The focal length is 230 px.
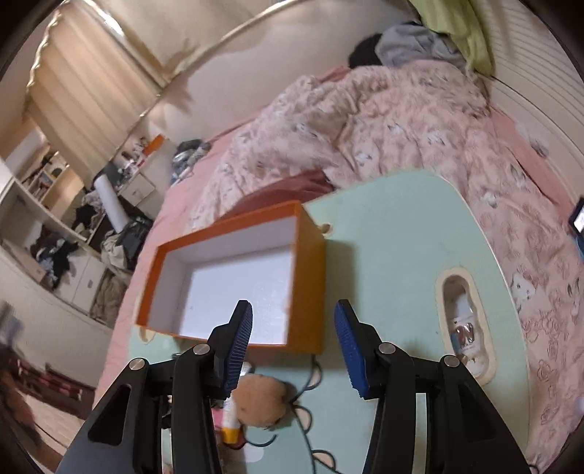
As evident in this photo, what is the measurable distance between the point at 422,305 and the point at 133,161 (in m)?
1.747

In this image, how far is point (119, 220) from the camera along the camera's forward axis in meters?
1.394

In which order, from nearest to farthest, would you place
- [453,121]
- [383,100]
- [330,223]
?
[330,223], [453,121], [383,100]

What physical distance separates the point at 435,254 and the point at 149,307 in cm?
35.5

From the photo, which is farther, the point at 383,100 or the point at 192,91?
the point at 192,91

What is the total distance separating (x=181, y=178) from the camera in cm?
133.9

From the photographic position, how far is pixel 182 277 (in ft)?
1.084

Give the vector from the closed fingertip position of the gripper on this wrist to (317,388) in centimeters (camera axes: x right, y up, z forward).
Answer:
(2.2, -9.1, 4.4)

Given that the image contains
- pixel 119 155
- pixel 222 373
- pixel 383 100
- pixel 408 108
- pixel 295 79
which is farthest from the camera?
pixel 119 155

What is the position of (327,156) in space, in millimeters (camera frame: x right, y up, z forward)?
(76, 198, 455)

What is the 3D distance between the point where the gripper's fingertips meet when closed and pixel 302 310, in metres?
0.044

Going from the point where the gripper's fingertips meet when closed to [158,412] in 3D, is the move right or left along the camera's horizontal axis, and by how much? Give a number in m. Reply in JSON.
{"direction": "left", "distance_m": 0.050}

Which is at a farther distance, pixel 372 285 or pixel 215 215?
pixel 215 215

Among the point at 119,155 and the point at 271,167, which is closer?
the point at 271,167

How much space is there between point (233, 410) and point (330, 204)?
0.264 meters

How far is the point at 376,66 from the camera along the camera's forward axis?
27.19 inches

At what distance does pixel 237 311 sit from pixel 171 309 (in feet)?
0.837

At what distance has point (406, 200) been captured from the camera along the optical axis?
0.737ft

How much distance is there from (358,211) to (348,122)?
1.767 feet

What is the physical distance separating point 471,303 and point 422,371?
135 mm

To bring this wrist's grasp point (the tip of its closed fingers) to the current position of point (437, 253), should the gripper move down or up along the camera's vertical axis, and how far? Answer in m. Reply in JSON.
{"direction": "up", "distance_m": 0.031}

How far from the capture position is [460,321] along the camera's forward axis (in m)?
0.145

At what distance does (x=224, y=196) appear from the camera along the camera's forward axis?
0.750 m

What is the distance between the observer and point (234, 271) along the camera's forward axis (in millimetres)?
288

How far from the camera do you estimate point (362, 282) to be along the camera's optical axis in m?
0.207

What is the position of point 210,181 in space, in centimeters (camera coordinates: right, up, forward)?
(-37.8, 30.7, 95.9)

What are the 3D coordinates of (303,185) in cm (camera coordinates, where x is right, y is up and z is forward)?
(2.1, 11.1, 38.8)
